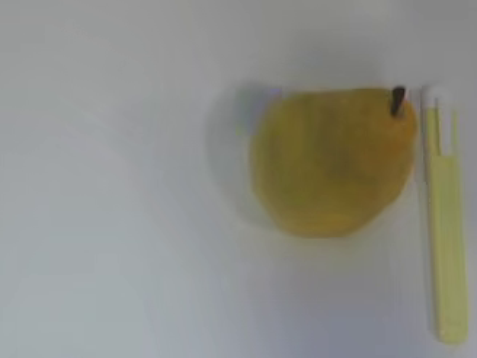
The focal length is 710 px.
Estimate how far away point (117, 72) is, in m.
0.360
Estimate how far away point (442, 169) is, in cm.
36.0
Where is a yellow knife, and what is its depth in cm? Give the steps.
Location: (442, 214)
Endpoints: (437, 86), (454, 344)
Size in pixels = sqrt((454 - 437)**2 + (344 - 86)**2) = 259 px
Real size ~ 13.0 cm
Depth = focal length * real size / size in pixels = 710 * 13.0 / 259 = 35.6 cm
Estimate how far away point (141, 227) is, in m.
0.352
